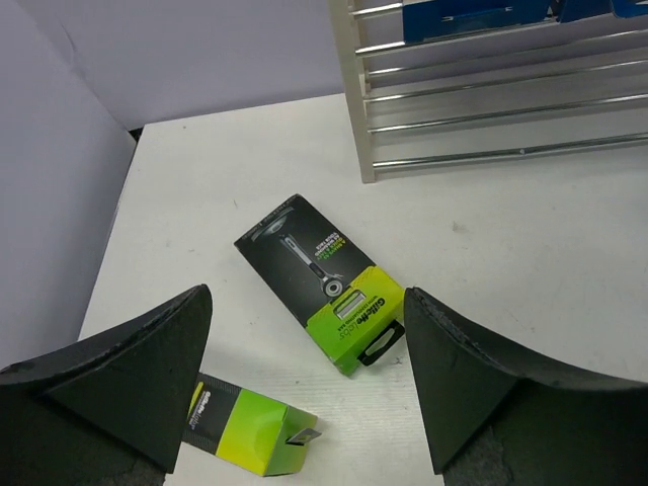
Q: to line up with the black-and-lime box at column 340, row 296, should the gripper go left or right?
A: Right.
Q: From the black-and-green razor box at column 248, row 429, in which camera directions and by how much does the black-and-lime box at column 340, row 296 lie? Left/right, up/down, forward/back please.
A: 0.076 m right, 0.095 m up, 0.086 m forward.
